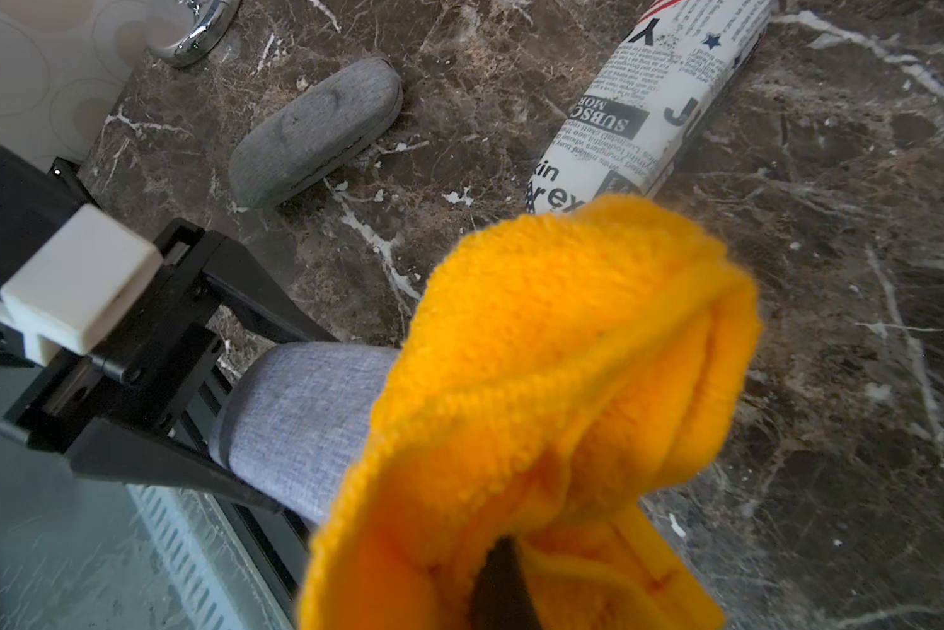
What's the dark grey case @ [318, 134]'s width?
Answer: about 2.4 in
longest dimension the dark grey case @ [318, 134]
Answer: about 6.5 in
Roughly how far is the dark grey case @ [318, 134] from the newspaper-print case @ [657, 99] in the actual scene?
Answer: about 9.1 in
